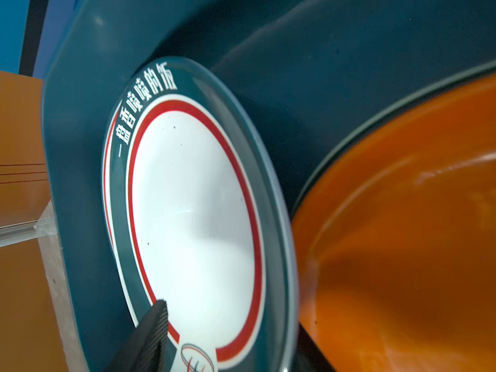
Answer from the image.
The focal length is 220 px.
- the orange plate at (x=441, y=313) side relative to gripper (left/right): right
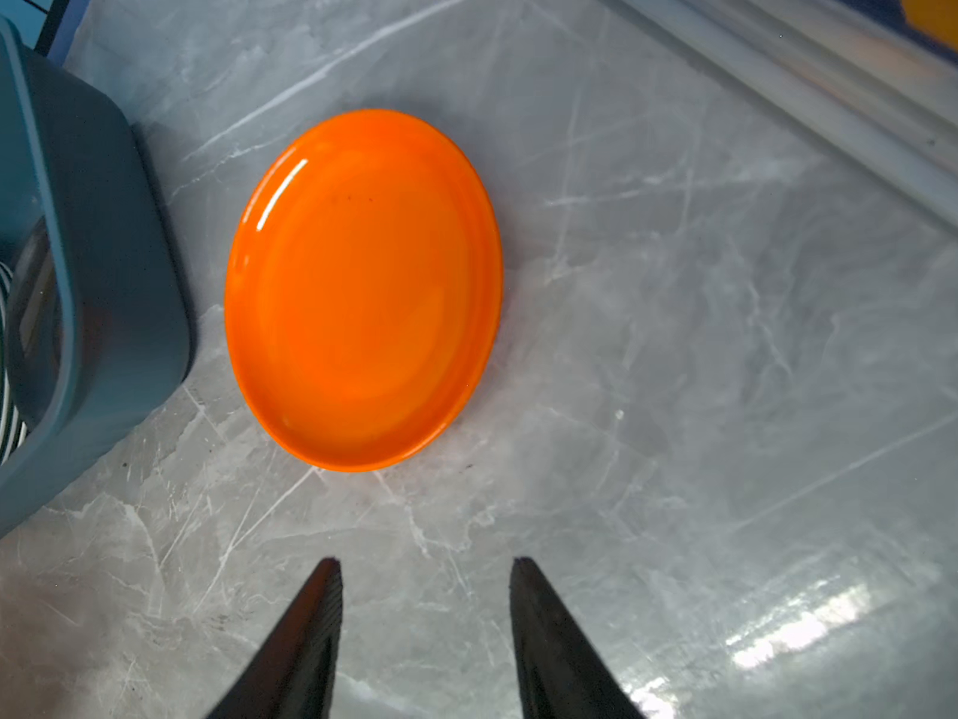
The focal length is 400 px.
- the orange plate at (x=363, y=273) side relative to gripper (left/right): left
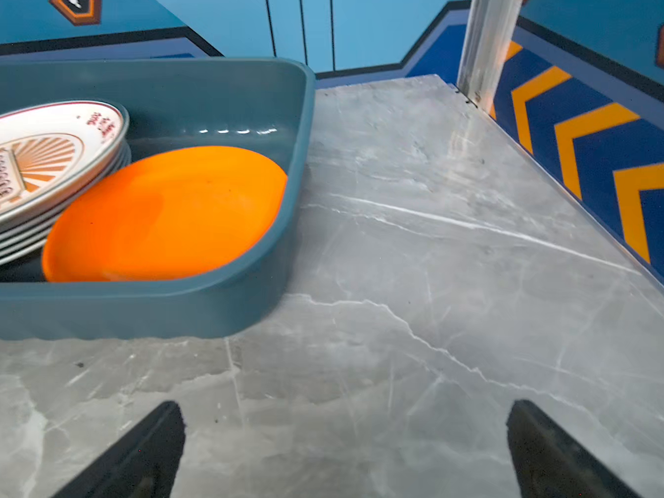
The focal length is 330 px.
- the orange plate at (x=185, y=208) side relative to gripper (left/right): left
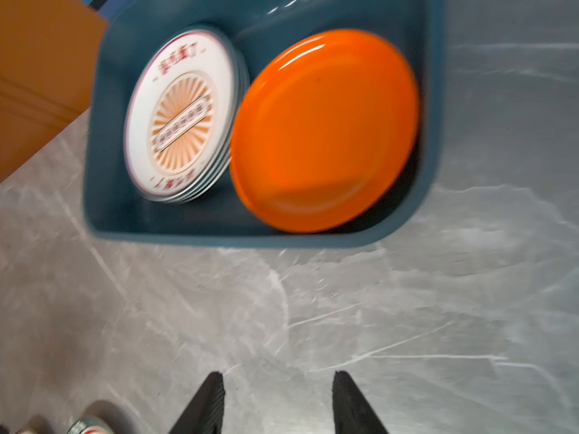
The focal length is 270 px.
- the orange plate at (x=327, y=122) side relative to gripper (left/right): right
